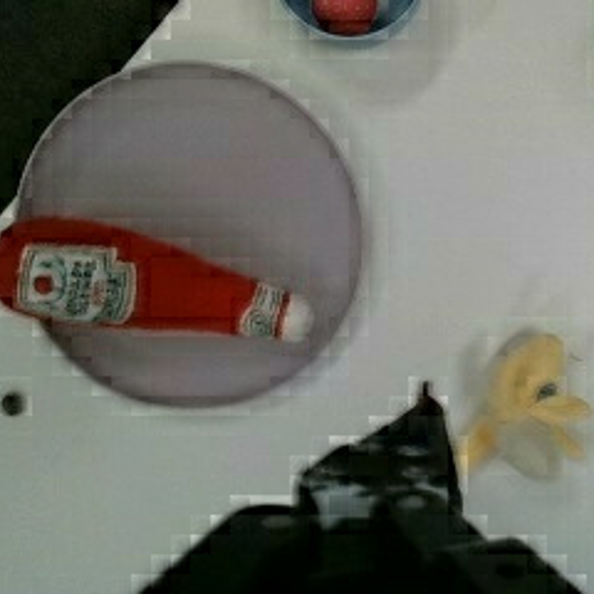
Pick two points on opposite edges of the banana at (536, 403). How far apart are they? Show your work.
Real size ≈ 10.1 cm
Edges: (512, 463), (563, 340)
Size in the image = sqrt((563 - 512)^2 + (463 - 340)^2) = 133 px
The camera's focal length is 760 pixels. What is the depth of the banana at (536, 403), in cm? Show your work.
Distance = focal length * real size / size in the image = 760 * 10.1 / 133 = 57.7 cm
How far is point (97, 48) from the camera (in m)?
1.287
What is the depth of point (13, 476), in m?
0.573
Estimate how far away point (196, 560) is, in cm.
9.5
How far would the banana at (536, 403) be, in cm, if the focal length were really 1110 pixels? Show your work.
Distance = focal length * real size / size in the image = 1110 * 10.1 / 133 = 84.3 cm
